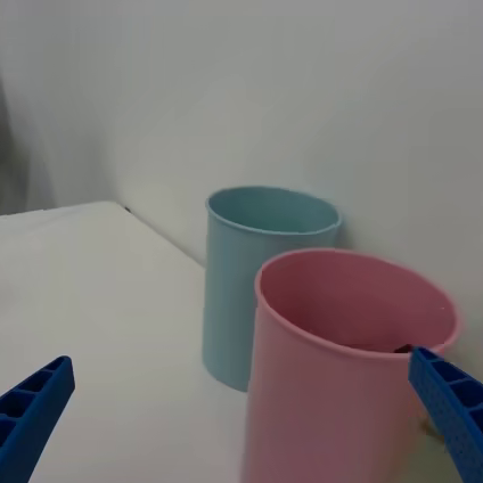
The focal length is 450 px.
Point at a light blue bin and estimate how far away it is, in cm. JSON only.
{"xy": [240, 230], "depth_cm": 47.6}
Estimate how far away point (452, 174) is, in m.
0.452
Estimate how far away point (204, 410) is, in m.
0.536
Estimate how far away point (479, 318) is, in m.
0.461
